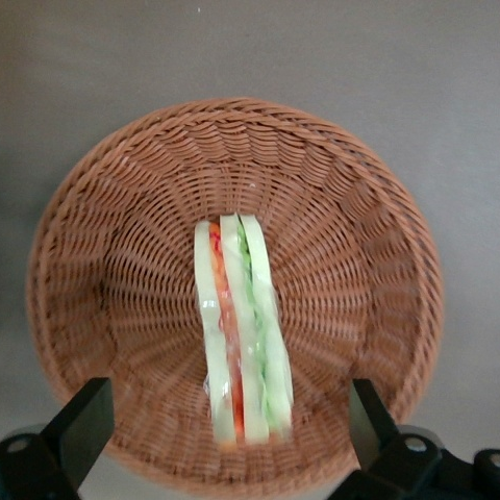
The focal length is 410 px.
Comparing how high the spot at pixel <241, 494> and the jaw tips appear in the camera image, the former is lower.
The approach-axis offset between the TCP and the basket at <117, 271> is 170 millimeters.
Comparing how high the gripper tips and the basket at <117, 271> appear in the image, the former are lower.
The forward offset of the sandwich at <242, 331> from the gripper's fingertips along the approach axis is 81 millimeters.
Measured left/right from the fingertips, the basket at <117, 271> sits 107 millimeters to the left.
